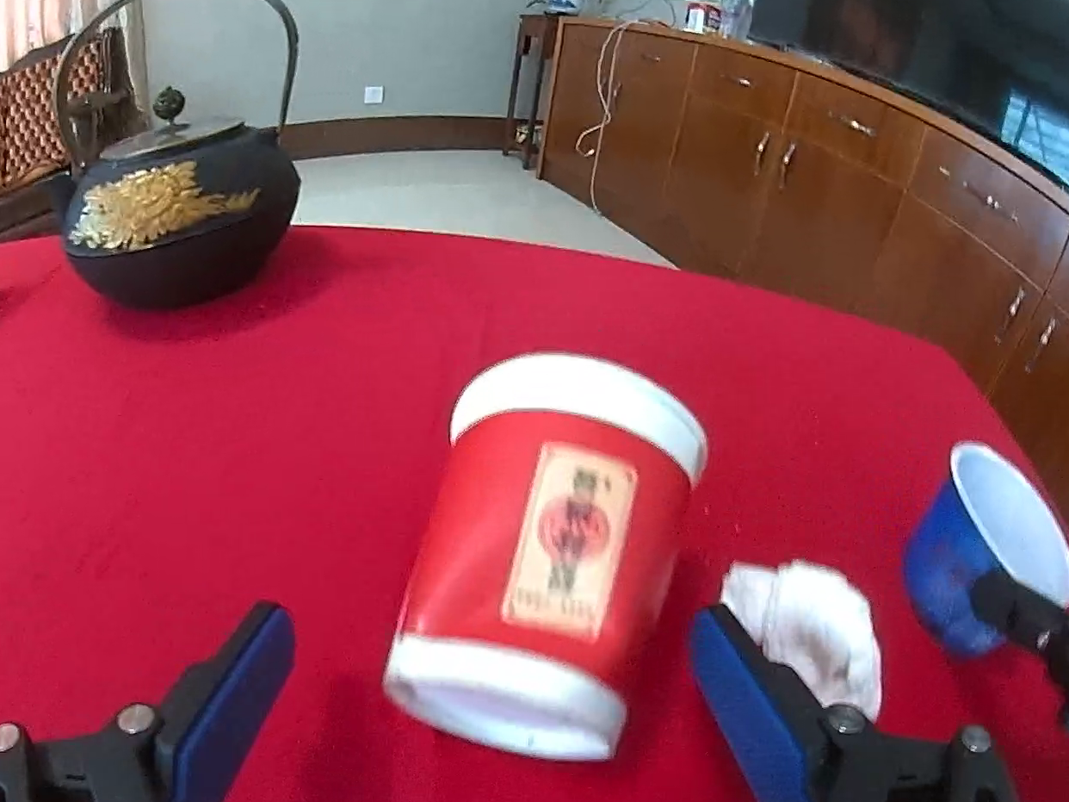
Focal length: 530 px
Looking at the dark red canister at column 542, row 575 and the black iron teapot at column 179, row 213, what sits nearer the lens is the dark red canister.
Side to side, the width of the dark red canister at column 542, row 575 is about 55 mm.
